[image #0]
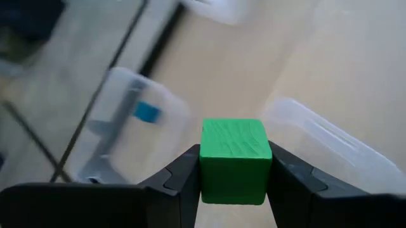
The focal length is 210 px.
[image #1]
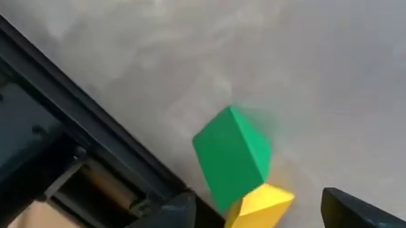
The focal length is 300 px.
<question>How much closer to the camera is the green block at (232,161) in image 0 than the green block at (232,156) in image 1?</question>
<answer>2.1 inches</answer>
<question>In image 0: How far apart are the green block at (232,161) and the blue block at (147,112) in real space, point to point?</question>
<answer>about 12.0 inches</answer>
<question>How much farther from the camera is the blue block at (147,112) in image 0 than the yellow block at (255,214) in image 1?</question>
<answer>8.5 inches</answer>
